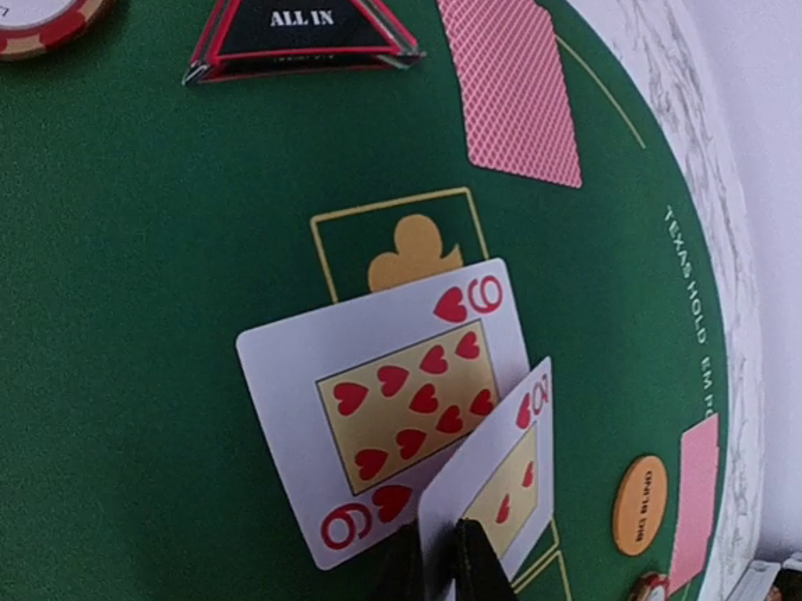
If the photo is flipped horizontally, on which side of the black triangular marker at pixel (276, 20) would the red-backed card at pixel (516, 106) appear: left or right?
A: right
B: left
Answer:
B
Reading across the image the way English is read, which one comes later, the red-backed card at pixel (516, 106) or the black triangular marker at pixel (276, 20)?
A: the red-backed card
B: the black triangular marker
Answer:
A
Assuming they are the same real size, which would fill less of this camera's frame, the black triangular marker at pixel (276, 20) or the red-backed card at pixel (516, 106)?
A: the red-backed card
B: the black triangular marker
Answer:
A
